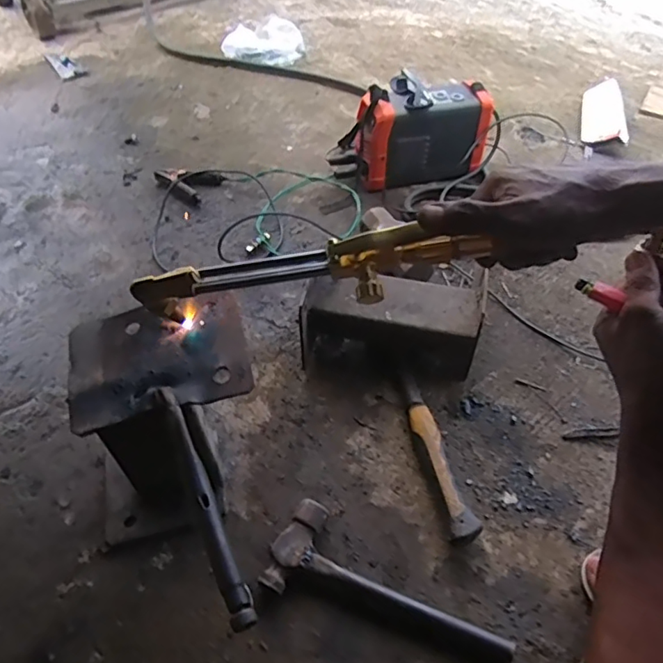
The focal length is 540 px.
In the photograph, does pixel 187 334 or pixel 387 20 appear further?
pixel 387 20

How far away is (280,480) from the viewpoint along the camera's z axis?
0.683m

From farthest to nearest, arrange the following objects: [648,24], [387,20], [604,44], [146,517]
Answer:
1. [648,24]
2. [604,44]
3. [387,20]
4. [146,517]

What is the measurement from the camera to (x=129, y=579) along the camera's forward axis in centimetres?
60.8

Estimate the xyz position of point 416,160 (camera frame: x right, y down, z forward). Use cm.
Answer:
(16.5, -33.3, 105.7)

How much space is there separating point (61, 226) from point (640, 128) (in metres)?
1.366

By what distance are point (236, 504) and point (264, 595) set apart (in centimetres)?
11.6

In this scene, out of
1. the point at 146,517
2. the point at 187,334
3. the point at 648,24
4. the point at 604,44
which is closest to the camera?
the point at 187,334

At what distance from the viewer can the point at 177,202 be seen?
1049mm

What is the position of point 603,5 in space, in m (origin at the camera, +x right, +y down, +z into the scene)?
(1.161, -1.391, 2.317)

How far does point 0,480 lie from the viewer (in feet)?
2.261

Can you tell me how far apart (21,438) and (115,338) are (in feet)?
1.026

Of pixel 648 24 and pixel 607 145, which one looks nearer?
pixel 607 145

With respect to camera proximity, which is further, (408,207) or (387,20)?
(387,20)

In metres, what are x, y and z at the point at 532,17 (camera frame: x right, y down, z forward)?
(0.764, -1.191, 2.063)

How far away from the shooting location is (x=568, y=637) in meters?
0.551

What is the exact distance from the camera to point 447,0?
2.022m

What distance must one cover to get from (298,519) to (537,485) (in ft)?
0.962

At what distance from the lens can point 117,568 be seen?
61.6 cm

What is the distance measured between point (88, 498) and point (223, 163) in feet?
2.484

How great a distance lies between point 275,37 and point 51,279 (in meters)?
0.946

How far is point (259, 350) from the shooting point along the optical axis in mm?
819

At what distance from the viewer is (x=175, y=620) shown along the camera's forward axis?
57.6cm
